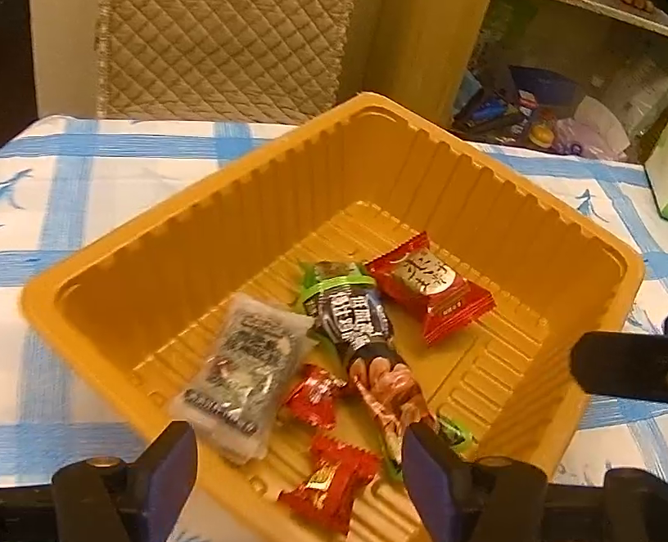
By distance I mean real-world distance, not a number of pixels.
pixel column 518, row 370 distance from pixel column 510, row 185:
11.3 cm.
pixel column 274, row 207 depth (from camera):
34.3 cm.
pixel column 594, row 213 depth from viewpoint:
48.3 cm.
